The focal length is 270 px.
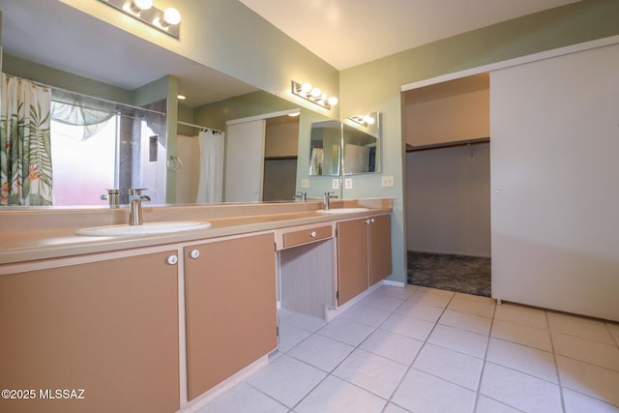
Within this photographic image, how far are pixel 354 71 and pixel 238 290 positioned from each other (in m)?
2.68

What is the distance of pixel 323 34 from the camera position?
7.81 ft

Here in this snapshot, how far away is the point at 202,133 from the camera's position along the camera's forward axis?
174 centimetres

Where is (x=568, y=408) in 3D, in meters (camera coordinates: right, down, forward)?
(1.09, 0.85, 1.15)

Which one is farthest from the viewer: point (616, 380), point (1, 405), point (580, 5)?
point (580, 5)

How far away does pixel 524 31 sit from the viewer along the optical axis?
2145mm

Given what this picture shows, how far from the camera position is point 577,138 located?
1.96 metres

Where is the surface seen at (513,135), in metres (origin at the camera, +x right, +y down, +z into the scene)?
(1.62, -0.56, 2.19)

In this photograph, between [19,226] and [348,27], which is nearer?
[19,226]

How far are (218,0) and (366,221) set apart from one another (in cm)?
189

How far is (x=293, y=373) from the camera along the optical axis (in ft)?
4.58

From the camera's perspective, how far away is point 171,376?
3.28ft

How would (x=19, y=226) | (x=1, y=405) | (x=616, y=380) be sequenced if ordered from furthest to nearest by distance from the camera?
(x=616, y=380) > (x=19, y=226) > (x=1, y=405)

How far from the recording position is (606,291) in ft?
6.26

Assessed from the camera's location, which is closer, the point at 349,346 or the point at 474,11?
the point at 349,346

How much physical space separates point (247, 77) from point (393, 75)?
1.53 m

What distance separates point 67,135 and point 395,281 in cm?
270

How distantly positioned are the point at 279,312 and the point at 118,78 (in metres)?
1.83

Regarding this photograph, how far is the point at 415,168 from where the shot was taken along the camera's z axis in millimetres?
4387

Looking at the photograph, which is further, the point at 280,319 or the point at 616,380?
the point at 280,319

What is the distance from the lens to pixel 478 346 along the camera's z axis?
1626 mm

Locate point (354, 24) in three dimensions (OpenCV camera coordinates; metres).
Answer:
(0.37, -1.48, 2.24)

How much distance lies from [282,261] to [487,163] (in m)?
3.29
